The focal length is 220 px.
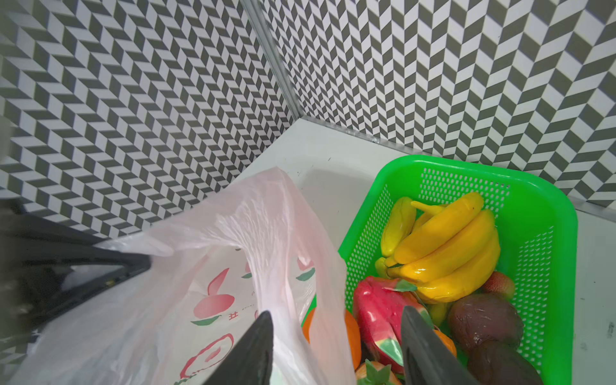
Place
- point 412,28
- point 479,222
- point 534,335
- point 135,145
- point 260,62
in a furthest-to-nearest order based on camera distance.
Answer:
point 260,62 > point 135,145 > point 412,28 > point 479,222 > point 534,335

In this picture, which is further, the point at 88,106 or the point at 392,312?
the point at 88,106

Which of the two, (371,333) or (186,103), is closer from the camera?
(371,333)

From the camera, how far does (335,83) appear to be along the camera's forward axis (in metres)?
0.561

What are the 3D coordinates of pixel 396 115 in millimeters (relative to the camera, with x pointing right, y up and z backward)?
(161, 185, -498)

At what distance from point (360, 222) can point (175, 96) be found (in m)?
0.553

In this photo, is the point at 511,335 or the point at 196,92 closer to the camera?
the point at 511,335

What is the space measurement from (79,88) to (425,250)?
69.2 centimetres

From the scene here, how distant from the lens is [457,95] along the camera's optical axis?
381 mm

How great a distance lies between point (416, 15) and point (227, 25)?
1.593 ft

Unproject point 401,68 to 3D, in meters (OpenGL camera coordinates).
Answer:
(0.144, 0.239, -0.416)

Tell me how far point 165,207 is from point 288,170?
370 millimetres

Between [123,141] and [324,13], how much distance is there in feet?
1.749

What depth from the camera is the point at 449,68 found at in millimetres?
360

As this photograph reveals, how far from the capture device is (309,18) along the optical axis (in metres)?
0.483

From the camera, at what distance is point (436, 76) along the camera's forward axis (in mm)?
382

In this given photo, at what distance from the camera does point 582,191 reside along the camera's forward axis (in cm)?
34.9

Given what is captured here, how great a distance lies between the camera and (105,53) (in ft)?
1.431

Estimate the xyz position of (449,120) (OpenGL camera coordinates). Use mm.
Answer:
(238, 147, -423)

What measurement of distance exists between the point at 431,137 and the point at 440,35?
0.185 meters

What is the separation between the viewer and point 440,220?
0.287 metres

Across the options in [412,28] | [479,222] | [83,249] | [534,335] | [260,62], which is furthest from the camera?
[260,62]

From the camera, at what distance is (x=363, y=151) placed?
0.589m
